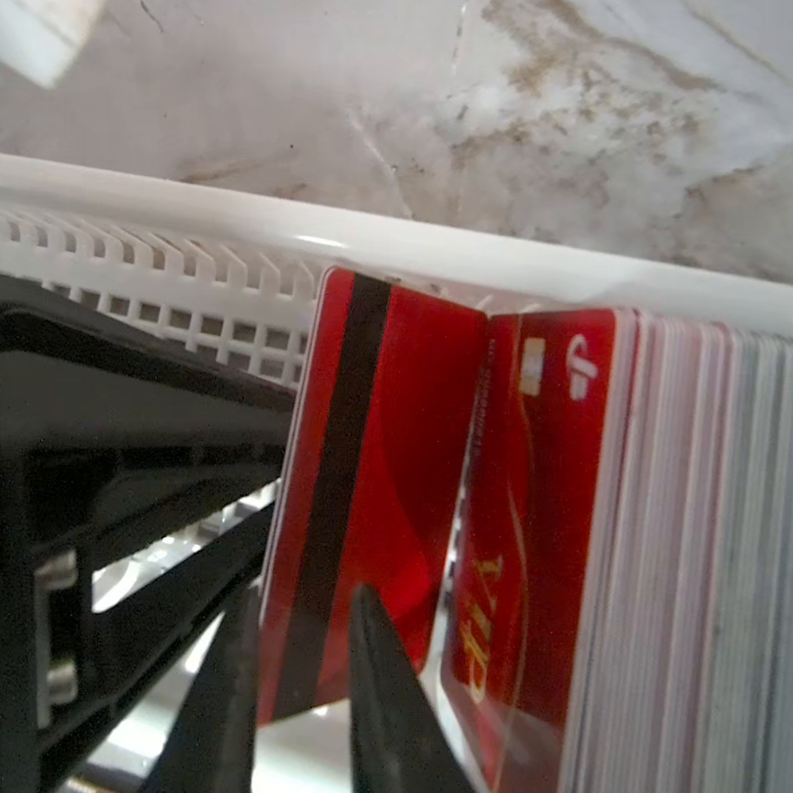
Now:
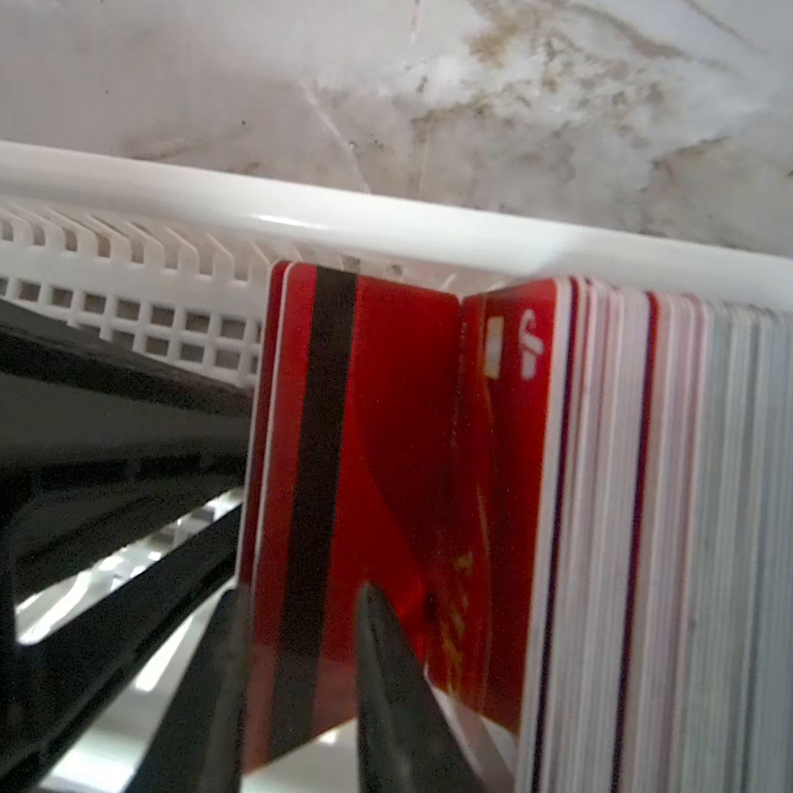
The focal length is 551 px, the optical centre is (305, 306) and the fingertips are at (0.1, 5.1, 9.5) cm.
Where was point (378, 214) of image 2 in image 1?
[420, 238]
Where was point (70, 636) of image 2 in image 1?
[134, 607]
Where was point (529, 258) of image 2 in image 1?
[568, 285]
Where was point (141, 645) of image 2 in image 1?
[198, 617]
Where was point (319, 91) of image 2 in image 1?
[364, 117]
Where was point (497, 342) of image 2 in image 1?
[537, 362]
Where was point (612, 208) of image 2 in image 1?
[645, 233]
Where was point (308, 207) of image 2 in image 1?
[352, 230]
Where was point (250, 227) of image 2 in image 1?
[297, 247]
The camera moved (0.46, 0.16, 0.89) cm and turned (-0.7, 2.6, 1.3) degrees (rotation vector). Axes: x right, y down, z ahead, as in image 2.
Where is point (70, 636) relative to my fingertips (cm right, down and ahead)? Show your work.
Match in image 1: (134, 607)
Lens distortion: small
With the camera's turn undone = (134, 607) rotated by (0.7, -2.6, -1.3) degrees = (114, 607)
Shift in x = 114 - 70 = 44 px
Pixels from centre = 114 - 305 = -191 px
Depth = (focal length × move right - pixels from centre × move ahead) / shift = (551 × 0.46 - (-191) × 0.89) / 44 = (253.46 - (-169.99)) / 44 = 423.45 / 44 = 9.6 cm
Right of the camera ≈ -4.1 cm
Down from the camera ≈ 5.4 cm
From the fingertips = (right, down, depth) - fingertips = (-4.1, 5.4, 9.6) - (0.1, 5.1, 9.5) = (-4.2, 0.3, 0.1) cm
Is that point where the fingertips would close? maybe
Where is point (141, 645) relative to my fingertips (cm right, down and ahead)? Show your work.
Match in image 1: (198, 617)
Lens distortion: small
With the camera's turn undone = (198, 617) rotated by (0.7, -2.6, -1.3) degrees = (180, 614)
Shift in x = 180 - 141 = 39 px
Pixels from centre = 180 - 305 = -125 px
Depth = (focal length × move right - pixels from centre × move ahead) / shift = (551 × 0.46 - (-125) × 0.89) / 39 = (253.46 - (-111.25)) / 39 = 364.71 / 39 = 9.4 cm
Right of the camera ≈ -2.8 cm
Down from the camera ≈ 5.4 cm
From the fingertips = (right, down, depth) - fingertips = (-2.8, 5.4, 9.4) - (0.1, 5.1, 9.5) = (-2.9, 0.3, -0.1) cm
Is that point where the fingertips would close? maybe
